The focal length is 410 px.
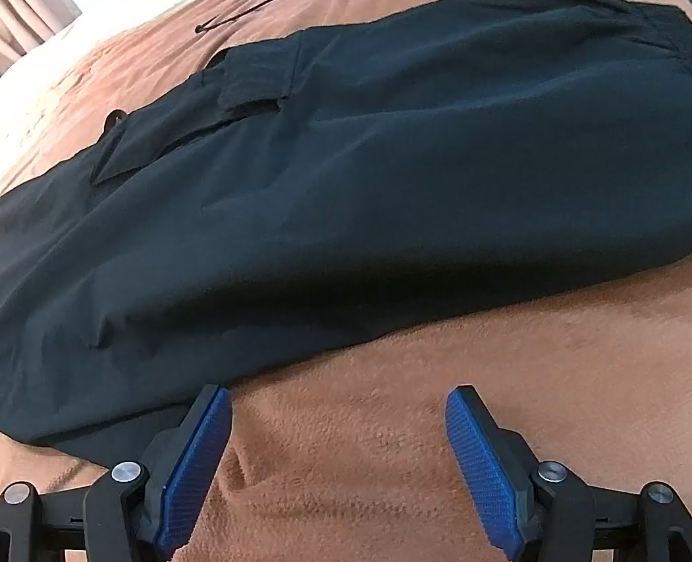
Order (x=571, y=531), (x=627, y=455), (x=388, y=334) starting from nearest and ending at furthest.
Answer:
1. (x=571, y=531)
2. (x=627, y=455)
3. (x=388, y=334)

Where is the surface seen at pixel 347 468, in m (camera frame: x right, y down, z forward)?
(0.001, 0.060, 0.124)

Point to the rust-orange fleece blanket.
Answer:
(575, 371)

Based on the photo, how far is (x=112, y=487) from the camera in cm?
6.5

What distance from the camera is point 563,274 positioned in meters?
0.129

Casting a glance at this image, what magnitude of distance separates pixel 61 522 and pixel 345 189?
135mm

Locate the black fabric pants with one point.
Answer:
[343,162]

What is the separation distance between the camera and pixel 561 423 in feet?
0.362

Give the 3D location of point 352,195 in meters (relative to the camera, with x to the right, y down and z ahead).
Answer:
(0.002, -0.031, 0.147)

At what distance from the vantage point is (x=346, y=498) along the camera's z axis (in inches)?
4.67

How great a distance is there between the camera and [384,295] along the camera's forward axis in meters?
0.148

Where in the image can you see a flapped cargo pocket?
(250, 80)

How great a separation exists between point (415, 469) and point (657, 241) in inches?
4.50

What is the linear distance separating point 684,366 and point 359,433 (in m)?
0.114

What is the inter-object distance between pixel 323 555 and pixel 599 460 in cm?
9.1

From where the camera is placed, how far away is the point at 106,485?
0.065 metres

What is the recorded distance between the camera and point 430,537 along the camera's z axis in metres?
0.106

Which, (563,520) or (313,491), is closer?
(563,520)

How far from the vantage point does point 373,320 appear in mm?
150

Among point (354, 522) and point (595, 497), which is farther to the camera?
point (354, 522)
